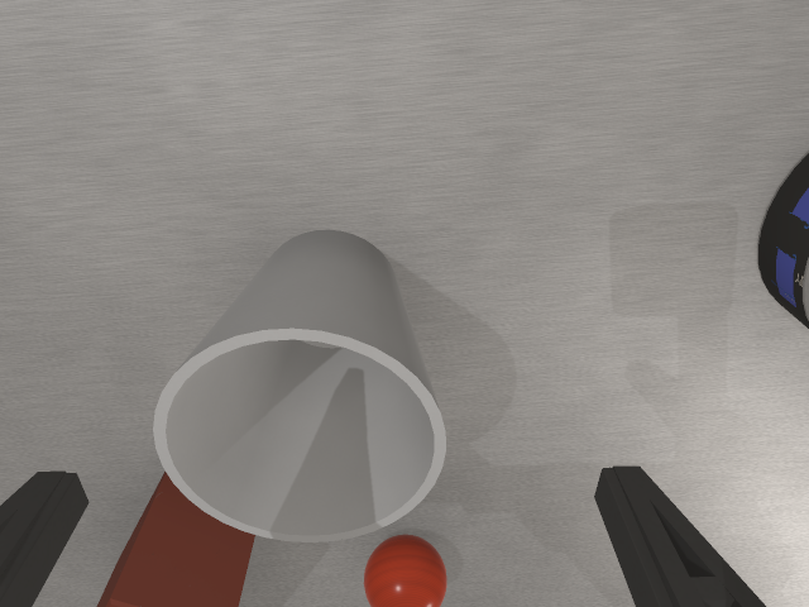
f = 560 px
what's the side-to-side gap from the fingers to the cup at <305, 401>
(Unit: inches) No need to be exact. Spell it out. left one inch
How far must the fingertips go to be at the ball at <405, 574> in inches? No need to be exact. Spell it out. seven inches
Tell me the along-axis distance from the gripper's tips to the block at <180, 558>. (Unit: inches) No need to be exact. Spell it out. three inches
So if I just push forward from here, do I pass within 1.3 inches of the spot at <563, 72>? no
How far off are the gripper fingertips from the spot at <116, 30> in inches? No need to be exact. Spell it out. six inches
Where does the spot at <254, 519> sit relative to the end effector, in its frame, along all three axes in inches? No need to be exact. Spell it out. left one inch, down two inches, forward two inches
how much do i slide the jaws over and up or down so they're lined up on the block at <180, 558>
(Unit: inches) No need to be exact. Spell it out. left three inches, down five inches
